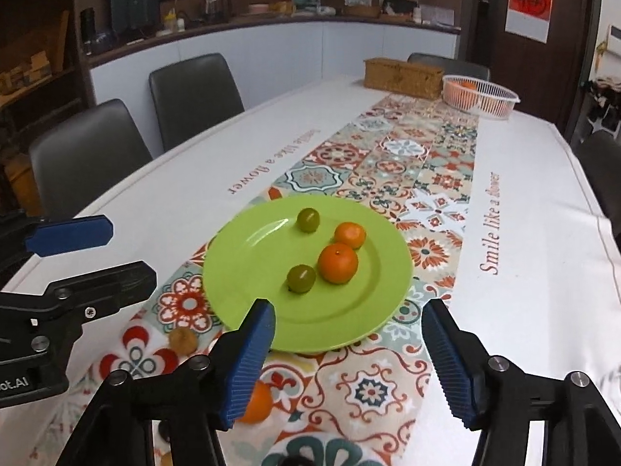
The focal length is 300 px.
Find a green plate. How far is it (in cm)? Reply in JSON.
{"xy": [250, 255], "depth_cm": 32.4}
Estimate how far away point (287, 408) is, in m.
0.202
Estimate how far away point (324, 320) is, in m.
0.262
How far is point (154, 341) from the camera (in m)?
0.233
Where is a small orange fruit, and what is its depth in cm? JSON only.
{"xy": [337, 262], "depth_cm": 28.7}
